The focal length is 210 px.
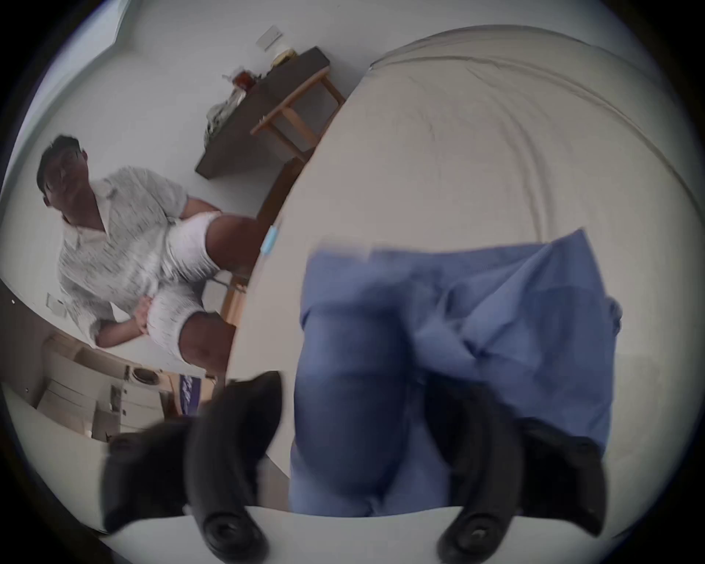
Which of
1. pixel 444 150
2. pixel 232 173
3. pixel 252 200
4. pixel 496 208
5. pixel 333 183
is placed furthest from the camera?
pixel 252 200

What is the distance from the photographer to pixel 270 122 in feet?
1.925

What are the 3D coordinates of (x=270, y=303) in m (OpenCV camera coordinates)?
(-0.126, 0.031, 0.301)

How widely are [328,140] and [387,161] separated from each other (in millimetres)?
246

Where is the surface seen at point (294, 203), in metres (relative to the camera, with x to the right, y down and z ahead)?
(-0.112, -0.152, 0.373)

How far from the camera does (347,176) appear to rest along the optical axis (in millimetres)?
298

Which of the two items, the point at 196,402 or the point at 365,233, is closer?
the point at 365,233

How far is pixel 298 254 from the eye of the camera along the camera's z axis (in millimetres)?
296

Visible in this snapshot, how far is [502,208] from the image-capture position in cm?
14.7

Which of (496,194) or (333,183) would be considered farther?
(333,183)

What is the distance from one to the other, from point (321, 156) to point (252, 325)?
1.180ft

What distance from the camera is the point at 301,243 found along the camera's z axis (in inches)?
12.00

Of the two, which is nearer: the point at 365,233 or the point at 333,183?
the point at 365,233

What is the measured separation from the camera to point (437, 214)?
185mm

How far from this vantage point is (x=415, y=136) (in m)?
0.243

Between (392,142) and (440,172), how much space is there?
0.119m

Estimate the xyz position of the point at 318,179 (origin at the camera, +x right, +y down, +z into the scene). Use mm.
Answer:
(-64, -192, 352)

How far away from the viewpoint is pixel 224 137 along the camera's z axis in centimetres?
78.1

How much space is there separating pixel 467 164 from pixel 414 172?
65 millimetres

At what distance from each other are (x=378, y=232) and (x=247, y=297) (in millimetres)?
276

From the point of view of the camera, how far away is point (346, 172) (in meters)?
0.303

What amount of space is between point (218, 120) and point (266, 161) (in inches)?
30.17

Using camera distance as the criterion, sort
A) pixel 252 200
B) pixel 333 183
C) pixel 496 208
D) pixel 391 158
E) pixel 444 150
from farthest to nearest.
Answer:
1. pixel 252 200
2. pixel 333 183
3. pixel 391 158
4. pixel 444 150
5. pixel 496 208
